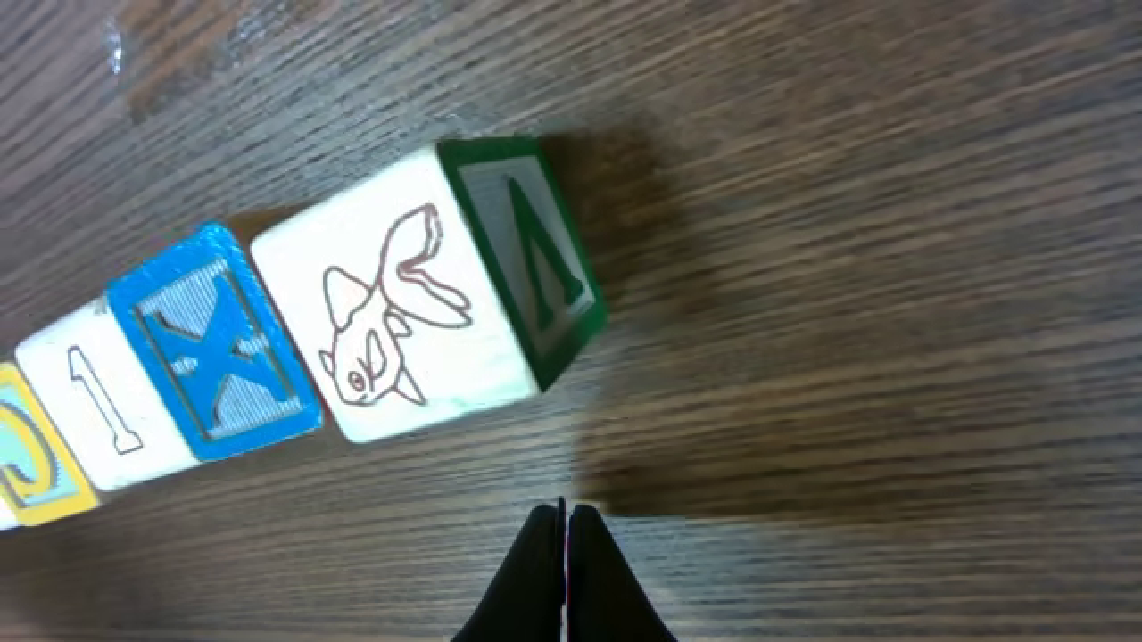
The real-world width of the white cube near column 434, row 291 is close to 3 cm.
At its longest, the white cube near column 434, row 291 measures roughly 4 cm.
